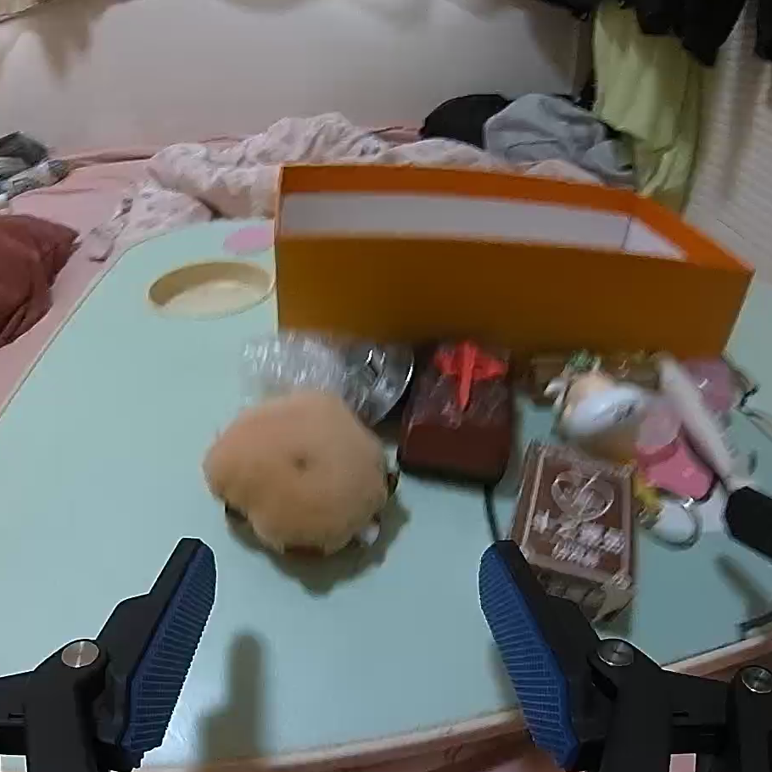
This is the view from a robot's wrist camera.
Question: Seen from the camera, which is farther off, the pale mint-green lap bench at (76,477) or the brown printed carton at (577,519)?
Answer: the pale mint-green lap bench

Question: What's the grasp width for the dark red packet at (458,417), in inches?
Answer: about 1.4 inches

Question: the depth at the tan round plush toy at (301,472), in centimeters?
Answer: about 14.4 centimeters

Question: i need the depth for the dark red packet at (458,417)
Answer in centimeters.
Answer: about 16.9 centimeters

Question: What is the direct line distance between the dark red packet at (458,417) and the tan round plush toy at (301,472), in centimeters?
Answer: about 5.8 centimeters

